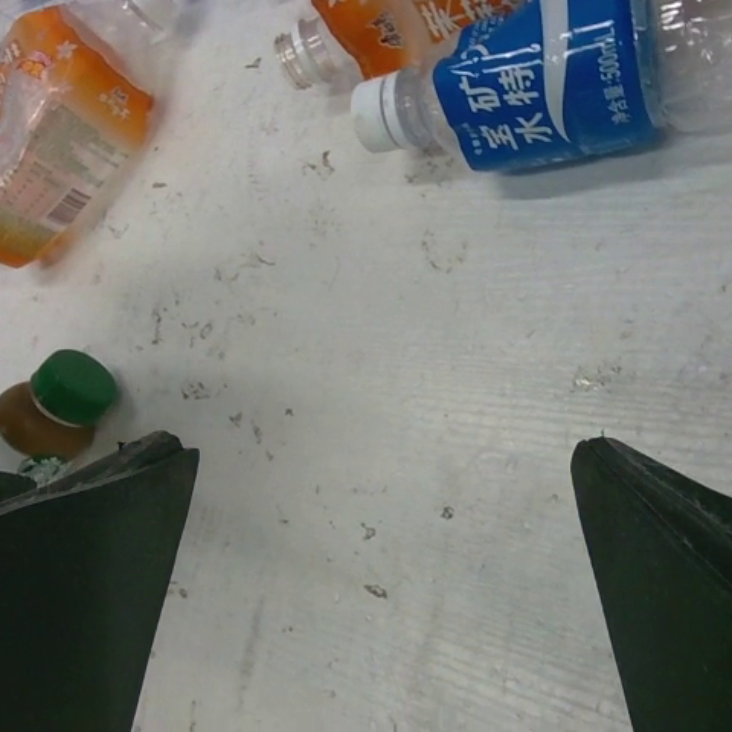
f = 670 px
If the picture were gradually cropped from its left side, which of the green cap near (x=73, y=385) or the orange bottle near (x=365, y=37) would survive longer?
the orange bottle
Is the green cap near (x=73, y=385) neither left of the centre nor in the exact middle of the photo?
no
